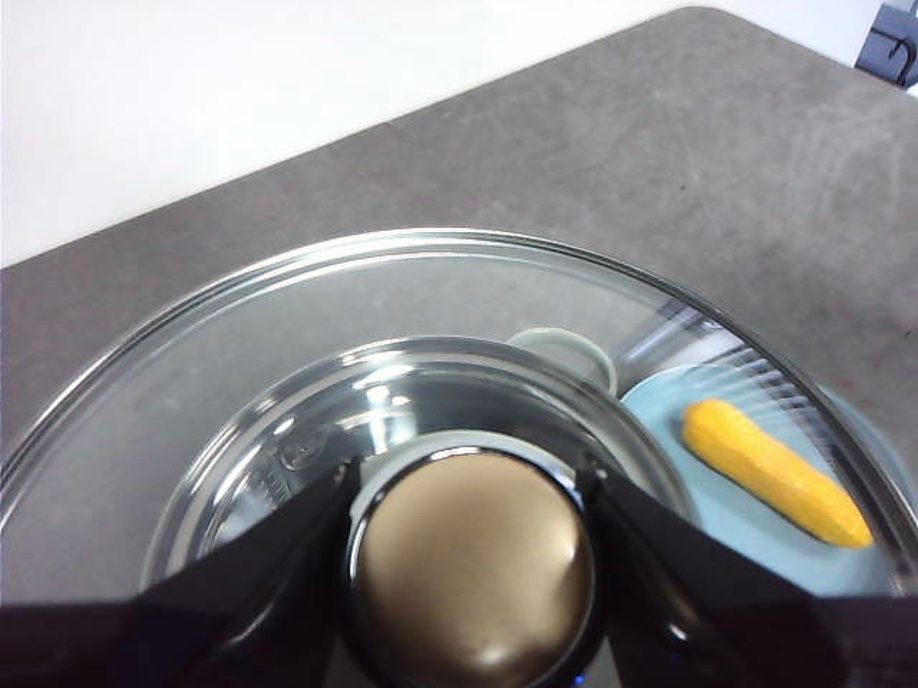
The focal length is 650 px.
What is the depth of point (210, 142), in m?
0.643
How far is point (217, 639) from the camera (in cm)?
7.1
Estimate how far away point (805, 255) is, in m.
0.603
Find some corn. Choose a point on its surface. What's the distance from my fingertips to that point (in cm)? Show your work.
Where the fingertips would meet: at (469, 476), depth ≈ 13.3 cm
Corn: at (775, 470), depth ≈ 42.3 cm
Ahead = object depth - fingertip depth = 42.3 - 13.3 = 29.0 cm
Right of the fingertips ≈ 19.7 cm
Down from the fingertips ≈ 5.5 cm
Straight-line distance = √(ahead² + right² + down²) = √(29.0² + 19.7² + 5.5²) = 35.5 cm
